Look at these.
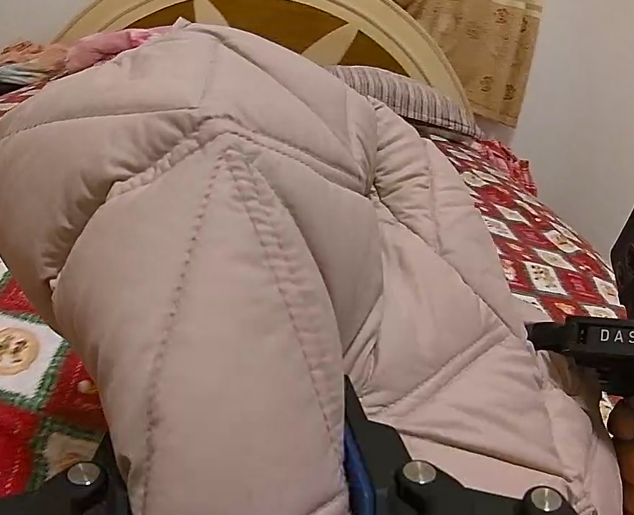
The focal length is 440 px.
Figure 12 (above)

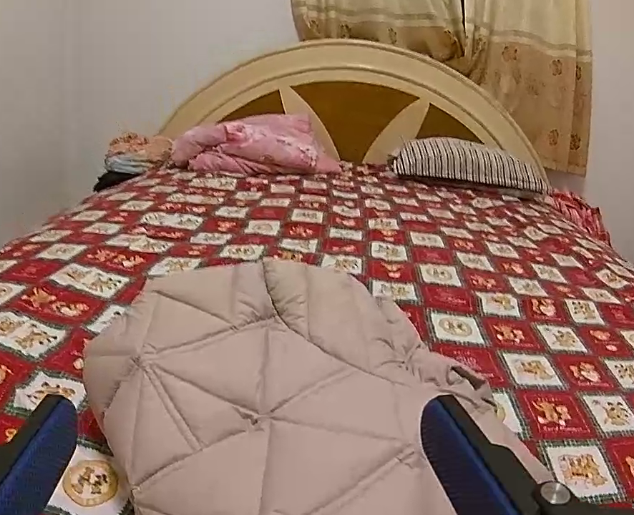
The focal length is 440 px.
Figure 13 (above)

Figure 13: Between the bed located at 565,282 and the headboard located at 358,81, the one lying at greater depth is the headboard.
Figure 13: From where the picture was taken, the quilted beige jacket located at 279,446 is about 23.1 centimetres away.
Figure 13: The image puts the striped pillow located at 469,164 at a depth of 154.4 centimetres.
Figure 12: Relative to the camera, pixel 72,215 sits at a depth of 10.0 centimetres.
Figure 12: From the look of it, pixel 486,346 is 14.2 centimetres from the camera.
